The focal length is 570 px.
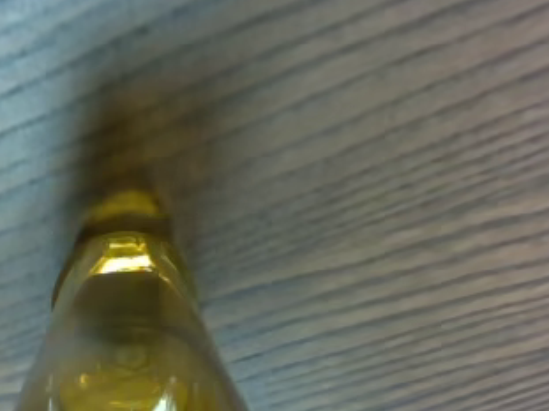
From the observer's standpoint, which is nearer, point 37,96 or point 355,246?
point 37,96

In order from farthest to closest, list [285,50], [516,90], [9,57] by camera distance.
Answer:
1. [516,90]
2. [285,50]
3. [9,57]

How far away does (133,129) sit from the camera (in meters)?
0.187

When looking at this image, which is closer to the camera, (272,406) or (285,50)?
(285,50)

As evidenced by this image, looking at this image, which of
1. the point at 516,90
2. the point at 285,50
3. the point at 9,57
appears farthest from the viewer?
the point at 516,90

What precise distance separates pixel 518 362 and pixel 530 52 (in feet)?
0.395

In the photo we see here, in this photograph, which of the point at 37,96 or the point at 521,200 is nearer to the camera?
the point at 37,96

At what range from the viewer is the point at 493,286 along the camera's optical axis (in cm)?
23.8

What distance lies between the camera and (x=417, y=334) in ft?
0.772

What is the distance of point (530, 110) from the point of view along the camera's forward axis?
22.1 cm

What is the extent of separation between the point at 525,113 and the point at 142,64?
0.133 metres

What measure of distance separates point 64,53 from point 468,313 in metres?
0.178

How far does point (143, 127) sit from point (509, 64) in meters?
0.124

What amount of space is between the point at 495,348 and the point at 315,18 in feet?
0.485

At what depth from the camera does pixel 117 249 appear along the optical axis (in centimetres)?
19.2

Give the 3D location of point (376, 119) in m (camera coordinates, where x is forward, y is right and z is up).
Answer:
(0.207, 0.033, 0.029)

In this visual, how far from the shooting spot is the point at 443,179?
22.0 cm

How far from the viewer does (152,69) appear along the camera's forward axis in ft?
0.602

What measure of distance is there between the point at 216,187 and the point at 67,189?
0.167 feet

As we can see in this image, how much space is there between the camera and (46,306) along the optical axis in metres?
0.194

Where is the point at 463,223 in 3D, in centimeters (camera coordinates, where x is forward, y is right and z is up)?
(22.7, 6.7, -0.7)

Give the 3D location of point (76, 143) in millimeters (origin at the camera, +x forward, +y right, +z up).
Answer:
(183, -65, 21)

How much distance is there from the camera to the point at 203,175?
0.646 feet
